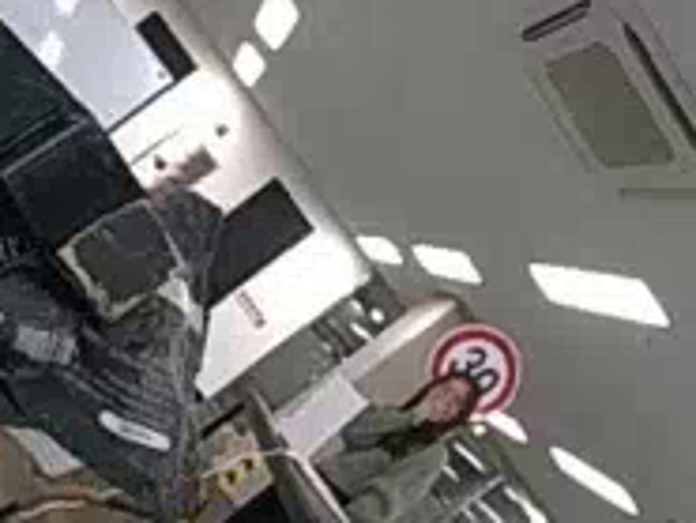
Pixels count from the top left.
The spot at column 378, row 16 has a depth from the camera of 432 centimetres.
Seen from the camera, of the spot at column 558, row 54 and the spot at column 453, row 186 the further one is the spot at column 453, row 186.
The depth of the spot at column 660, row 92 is 302 centimetres.
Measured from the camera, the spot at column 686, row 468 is 455 centimetres away.
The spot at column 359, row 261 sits 708 centimetres from the camera.
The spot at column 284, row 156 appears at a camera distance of 694 centimetres.
